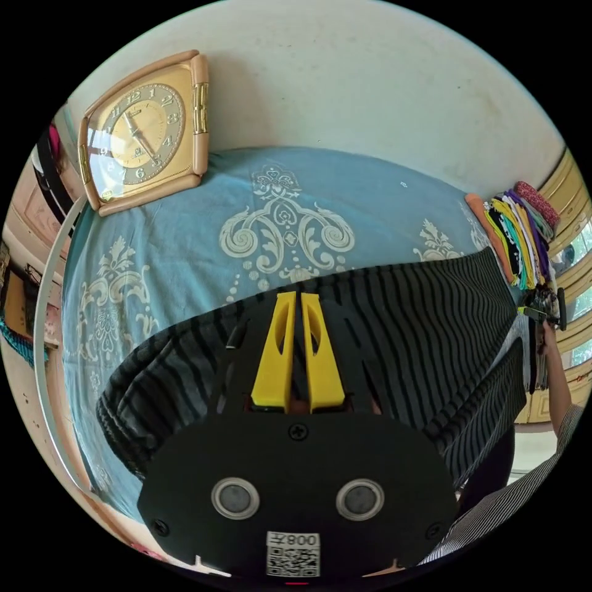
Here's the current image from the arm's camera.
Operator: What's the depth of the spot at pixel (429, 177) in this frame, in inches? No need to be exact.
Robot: Approx. 21 inches.
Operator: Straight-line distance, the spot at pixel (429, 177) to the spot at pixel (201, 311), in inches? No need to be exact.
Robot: Approx. 39 inches.
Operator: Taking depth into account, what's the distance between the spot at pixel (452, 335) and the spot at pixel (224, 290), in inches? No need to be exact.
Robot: Approx. 19 inches.
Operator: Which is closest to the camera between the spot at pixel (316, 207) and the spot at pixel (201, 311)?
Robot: The spot at pixel (201, 311).
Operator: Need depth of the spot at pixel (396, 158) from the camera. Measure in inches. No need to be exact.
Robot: Approx. 19 inches.
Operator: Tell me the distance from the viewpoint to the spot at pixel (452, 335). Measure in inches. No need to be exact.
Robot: Approx. 12 inches.
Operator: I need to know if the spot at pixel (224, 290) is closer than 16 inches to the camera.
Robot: Yes.
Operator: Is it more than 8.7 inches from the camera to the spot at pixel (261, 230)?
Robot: Yes.
